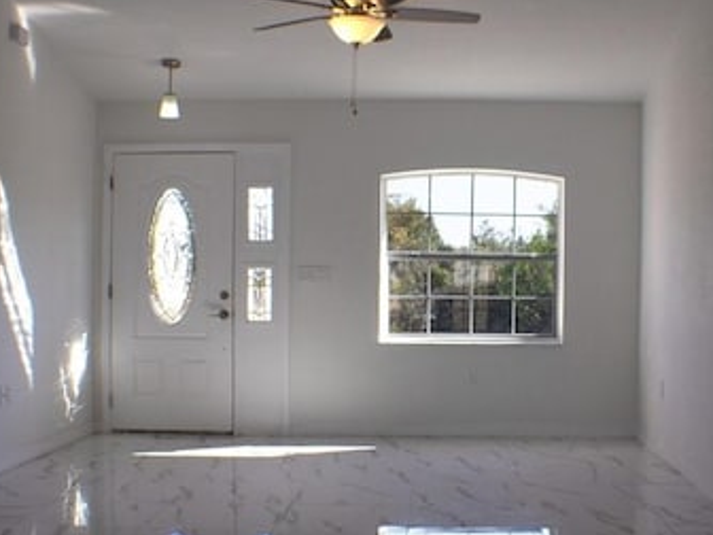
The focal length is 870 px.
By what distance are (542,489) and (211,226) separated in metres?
3.32

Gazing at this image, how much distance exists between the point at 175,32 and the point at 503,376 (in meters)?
3.34

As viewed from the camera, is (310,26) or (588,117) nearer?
(310,26)

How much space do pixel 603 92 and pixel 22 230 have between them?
4.07 m

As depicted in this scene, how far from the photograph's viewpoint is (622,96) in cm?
639

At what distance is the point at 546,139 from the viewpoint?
6.62 meters

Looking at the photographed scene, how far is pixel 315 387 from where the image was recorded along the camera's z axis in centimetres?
673

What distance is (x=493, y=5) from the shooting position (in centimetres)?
497

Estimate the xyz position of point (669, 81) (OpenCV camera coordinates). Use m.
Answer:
(2.02, -1.20, 5.51)

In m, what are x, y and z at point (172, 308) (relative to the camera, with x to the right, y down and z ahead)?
(-1.39, 0.32, 6.84)

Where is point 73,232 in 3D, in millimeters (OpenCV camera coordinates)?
(-2000, -241, 6473)

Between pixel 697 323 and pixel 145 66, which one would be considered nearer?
pixel 697 323

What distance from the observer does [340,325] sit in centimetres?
672

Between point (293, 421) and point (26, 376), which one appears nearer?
point (26, 376)

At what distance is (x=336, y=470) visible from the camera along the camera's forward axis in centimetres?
539

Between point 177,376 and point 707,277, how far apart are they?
13.2 feet

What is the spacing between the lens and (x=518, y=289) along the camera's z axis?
677 cm

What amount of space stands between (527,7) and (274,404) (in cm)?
346

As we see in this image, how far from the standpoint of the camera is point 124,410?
22.5ft

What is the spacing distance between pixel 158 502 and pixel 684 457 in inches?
120

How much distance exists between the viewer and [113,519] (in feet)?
14.0
